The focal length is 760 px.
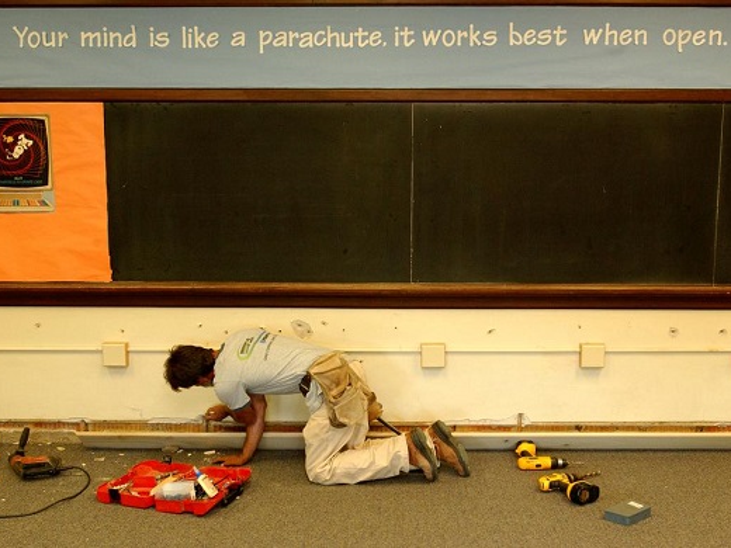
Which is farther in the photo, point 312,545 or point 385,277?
point 385,277

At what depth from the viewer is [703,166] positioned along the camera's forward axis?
12.4 ft

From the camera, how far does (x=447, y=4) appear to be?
3681mm

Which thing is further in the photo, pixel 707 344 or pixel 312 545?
pixel 707 344

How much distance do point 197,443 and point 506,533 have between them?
1706 millimetres

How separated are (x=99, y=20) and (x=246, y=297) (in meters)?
1.54

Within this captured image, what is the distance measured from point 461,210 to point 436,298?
0.47m

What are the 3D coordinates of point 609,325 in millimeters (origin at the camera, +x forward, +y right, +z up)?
(3862, 1251, -263)

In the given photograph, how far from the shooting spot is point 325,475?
351 cm

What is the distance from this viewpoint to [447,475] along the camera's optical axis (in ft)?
11.9

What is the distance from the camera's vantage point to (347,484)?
3.53 meters

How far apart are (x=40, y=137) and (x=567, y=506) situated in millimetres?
3085

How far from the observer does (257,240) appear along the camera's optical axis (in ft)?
12.7

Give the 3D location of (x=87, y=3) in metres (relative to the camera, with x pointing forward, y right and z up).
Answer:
(3.74, -1.36, 1.32)

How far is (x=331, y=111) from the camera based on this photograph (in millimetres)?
3788

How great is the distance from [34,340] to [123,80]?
1.42 metres

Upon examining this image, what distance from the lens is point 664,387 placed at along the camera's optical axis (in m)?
3.90

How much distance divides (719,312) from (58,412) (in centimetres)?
348

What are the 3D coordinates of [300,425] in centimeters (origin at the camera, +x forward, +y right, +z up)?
(398, -34, -79)

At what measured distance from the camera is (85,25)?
376cm

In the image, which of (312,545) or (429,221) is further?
(429,221)
